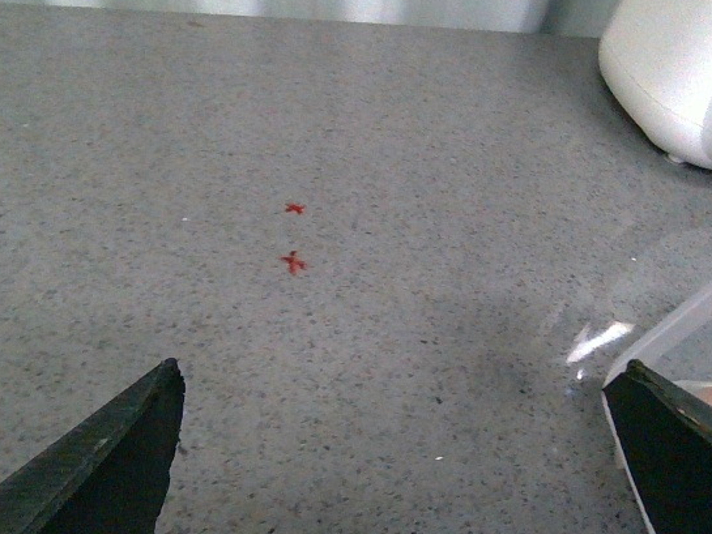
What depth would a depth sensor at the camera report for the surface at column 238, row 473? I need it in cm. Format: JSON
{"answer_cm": 21.5}

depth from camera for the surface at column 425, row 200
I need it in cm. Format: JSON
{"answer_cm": 35.3}

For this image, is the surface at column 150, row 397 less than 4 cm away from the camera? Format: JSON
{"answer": false}

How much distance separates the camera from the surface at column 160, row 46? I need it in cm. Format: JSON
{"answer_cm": 46.7}

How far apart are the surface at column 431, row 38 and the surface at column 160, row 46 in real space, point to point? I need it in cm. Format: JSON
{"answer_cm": 26.6}

